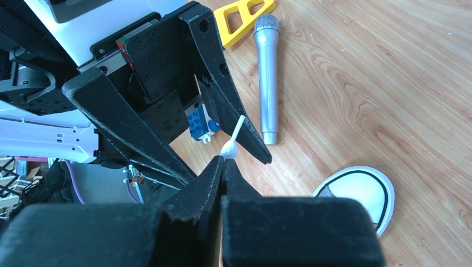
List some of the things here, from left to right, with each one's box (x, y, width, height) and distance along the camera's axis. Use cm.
- white round object: [220, 140, 18, 20], 14.7 cm
- silver microphone: [254, 14, 26, 131], 41.4 cm

